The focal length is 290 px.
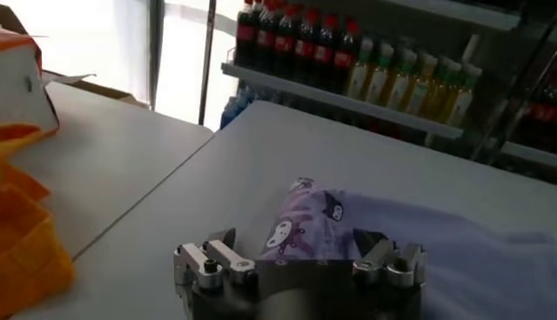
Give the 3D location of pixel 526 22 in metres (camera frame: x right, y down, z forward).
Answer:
(0.735, -0.422, 0.847)

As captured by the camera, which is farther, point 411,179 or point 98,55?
point 98,55

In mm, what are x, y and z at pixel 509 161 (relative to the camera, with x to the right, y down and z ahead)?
(981, -14, 1206)

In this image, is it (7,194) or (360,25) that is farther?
(360,25)

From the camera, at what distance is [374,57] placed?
991 millimetres

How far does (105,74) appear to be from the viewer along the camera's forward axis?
191.4 centimetres

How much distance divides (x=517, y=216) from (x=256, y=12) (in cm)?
95.4

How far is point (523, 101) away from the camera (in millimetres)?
819

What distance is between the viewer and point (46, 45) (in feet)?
6.21

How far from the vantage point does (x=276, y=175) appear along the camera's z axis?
33.8cm

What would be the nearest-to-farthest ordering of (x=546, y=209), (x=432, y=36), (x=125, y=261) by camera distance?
(x=125, y=261) < (x=546, y=209) < (x=432, y=36)

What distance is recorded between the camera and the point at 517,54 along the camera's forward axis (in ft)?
2.71

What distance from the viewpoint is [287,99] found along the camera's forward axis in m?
1.26

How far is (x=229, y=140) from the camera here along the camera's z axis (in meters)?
0.38

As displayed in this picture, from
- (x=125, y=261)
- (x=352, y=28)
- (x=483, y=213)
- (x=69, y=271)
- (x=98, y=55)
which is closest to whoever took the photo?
(x=69, y=271)

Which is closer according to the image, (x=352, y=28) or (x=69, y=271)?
(x=69, y=271)

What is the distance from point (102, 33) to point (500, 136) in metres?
2.15

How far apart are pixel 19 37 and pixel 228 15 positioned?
1.48 metres

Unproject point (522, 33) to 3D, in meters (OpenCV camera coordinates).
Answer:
(0.722, -0.387, 0.842)

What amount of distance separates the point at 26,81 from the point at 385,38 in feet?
3.76

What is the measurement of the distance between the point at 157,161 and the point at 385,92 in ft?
2.96

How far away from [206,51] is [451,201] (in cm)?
86.4

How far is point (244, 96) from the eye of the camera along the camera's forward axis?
127.6 centimetres
